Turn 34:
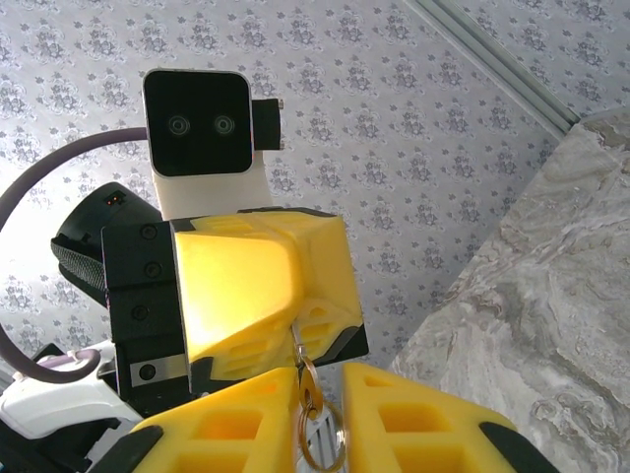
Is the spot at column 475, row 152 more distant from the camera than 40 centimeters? Yes
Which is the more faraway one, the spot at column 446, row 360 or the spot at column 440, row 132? spot at column 440, row 132
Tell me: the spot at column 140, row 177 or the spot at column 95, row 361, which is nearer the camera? spot at column 95, row 361
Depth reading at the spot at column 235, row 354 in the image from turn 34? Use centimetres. 10.3
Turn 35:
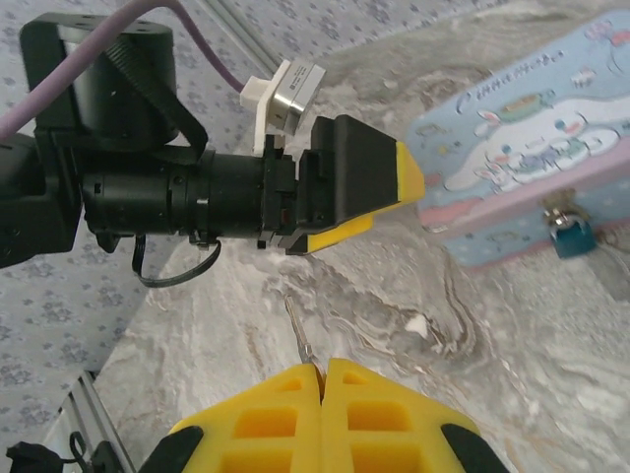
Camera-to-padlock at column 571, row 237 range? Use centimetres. 26.4
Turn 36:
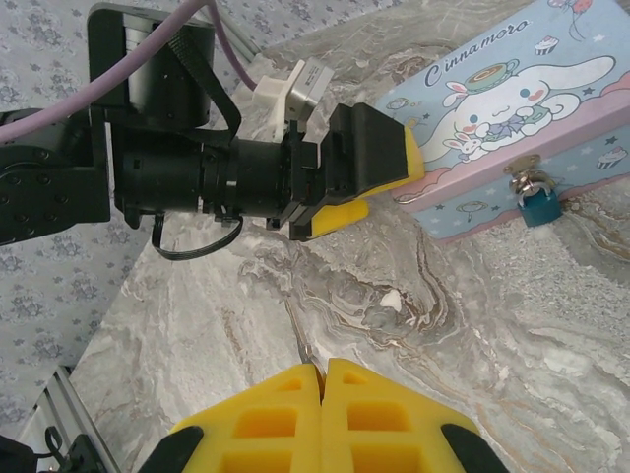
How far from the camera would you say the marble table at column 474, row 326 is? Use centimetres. 28.1
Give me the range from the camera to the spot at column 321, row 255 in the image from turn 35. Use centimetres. 45.3
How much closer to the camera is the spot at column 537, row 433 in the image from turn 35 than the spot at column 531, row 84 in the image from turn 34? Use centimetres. 46.3
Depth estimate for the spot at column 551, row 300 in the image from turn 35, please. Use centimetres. 27.4
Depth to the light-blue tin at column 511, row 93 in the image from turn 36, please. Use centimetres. 26.2
